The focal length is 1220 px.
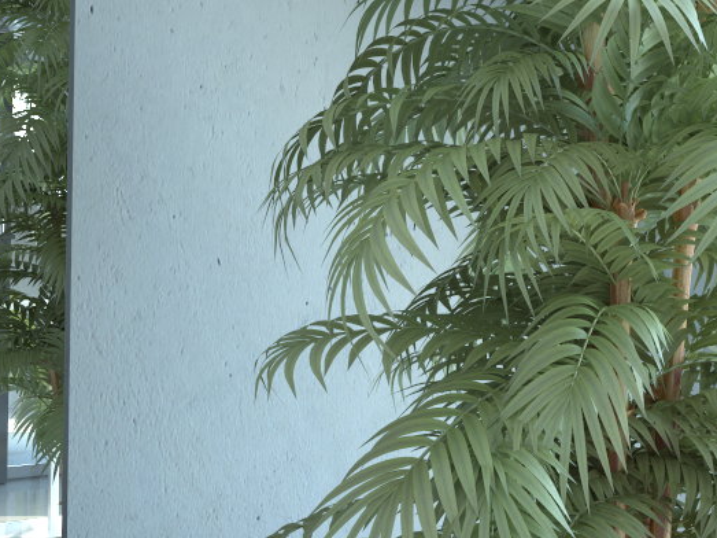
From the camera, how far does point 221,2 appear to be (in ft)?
7.80

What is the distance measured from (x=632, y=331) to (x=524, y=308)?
0.56ft

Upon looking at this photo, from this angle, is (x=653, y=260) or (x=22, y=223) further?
(x=22, y=223)

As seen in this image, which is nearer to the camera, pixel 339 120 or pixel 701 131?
pixel 701 131

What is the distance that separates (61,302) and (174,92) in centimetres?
45

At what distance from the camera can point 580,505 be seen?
1398 millimetres

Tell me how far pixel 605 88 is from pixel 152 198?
3.69 ft

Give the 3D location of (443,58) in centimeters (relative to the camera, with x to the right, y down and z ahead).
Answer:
(12, -29, 167)

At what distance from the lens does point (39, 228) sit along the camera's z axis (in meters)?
2.24

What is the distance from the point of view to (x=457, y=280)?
5.59 ft

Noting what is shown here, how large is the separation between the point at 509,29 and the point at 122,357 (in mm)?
1066

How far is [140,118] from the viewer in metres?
2.31

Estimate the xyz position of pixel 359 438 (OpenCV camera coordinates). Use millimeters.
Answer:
(4, 356, 2580)

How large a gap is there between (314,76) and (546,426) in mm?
1388

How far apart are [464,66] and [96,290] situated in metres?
0.87

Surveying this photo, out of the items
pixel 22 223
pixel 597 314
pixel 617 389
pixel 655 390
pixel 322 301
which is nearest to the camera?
pixel 617 389

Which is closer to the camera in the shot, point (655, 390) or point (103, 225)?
point (655, 390)

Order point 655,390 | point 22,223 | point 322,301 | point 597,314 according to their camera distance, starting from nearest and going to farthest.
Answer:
point 597,314 < point 655,390 < point 22,223 < point 322,301

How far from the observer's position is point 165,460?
236 centimetres

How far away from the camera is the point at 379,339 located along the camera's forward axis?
1.16 meters

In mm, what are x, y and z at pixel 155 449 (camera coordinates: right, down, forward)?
(-383, 341, 2351)

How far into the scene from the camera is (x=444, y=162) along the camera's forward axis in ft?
4.07

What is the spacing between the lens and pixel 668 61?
1.37 meters
